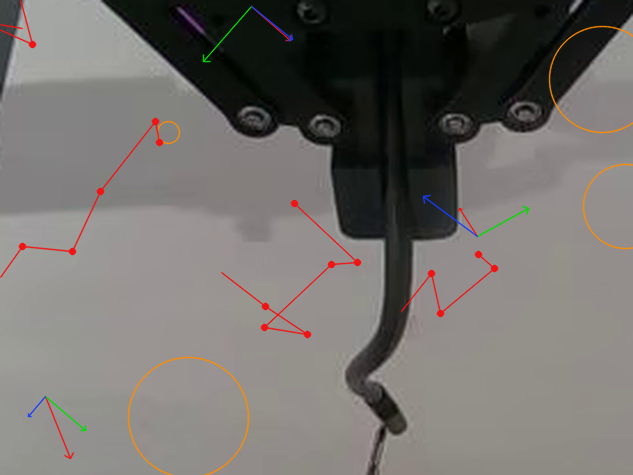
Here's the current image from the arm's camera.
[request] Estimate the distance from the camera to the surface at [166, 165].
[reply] 0.379m.
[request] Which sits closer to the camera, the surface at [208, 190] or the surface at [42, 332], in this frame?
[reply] The surface at [208, 190].
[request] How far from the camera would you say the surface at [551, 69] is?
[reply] 0.133m.
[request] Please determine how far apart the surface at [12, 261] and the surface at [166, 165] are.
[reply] 0.089m.
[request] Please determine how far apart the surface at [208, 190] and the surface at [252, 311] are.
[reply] 0.081m.
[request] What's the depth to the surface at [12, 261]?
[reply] 0.413m.
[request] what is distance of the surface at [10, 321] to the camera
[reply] 0.441m.
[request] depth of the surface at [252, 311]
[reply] 0.445m.
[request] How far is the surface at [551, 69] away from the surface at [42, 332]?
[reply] 0.363m.
